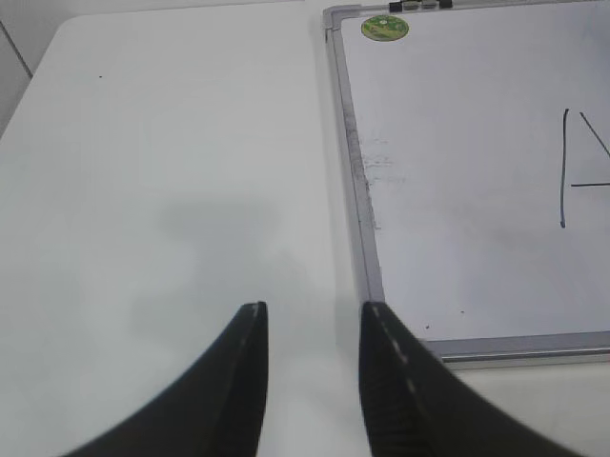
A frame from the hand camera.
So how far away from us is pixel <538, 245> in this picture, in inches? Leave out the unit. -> 14
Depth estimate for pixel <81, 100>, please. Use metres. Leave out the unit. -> 0.51
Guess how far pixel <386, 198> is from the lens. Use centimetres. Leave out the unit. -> 40
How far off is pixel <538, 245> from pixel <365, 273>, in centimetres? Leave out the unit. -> 14
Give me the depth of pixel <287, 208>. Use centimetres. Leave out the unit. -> 40
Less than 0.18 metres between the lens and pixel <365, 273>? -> No.
